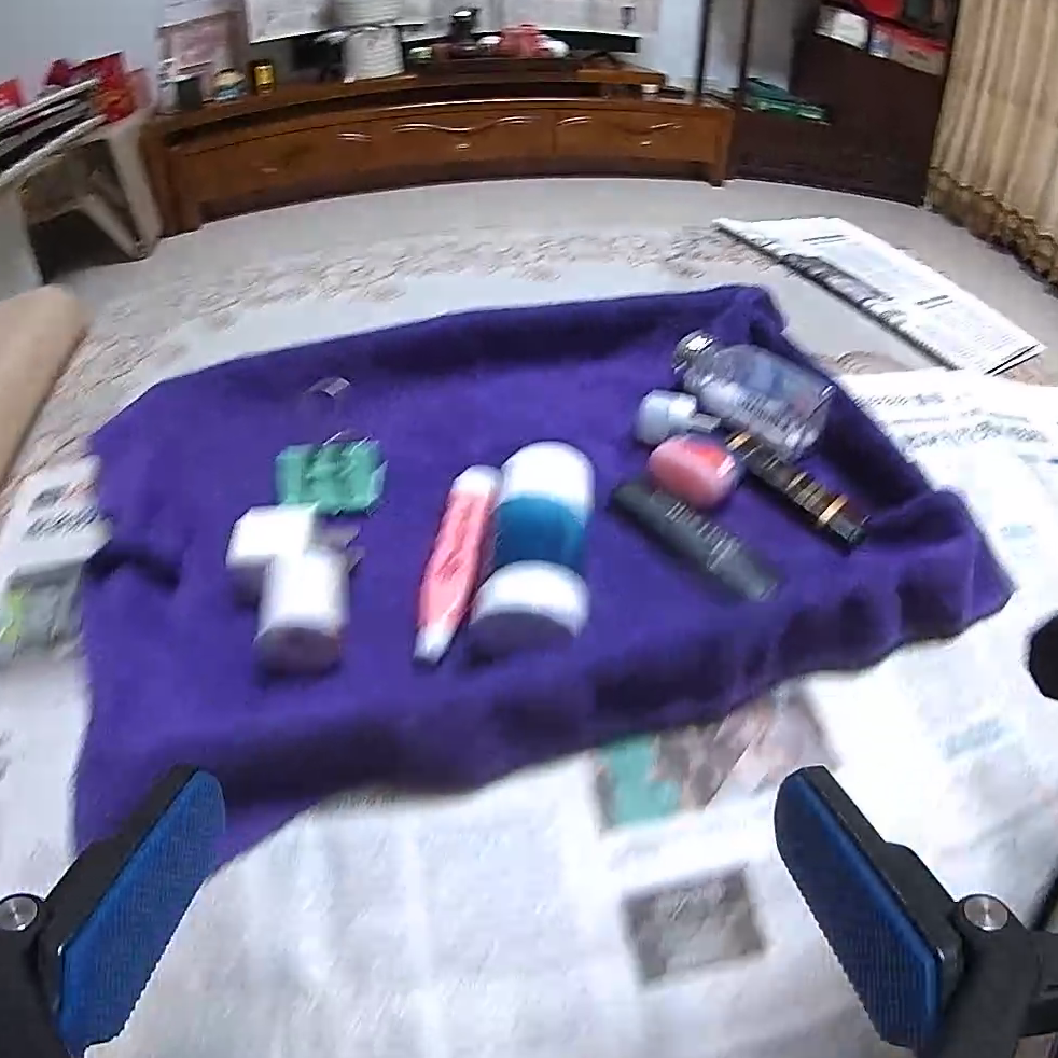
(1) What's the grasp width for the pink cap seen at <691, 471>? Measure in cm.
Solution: 3.6 cm
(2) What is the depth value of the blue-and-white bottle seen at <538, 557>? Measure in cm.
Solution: 21.6 cm
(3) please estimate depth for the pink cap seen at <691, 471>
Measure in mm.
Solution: 255 mm
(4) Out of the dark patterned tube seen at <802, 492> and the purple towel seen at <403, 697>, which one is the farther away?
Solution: The dark patterned tube
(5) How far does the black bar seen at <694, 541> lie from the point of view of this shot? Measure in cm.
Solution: 24.9 cm
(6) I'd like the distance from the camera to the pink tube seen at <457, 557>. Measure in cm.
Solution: 24.3 cm
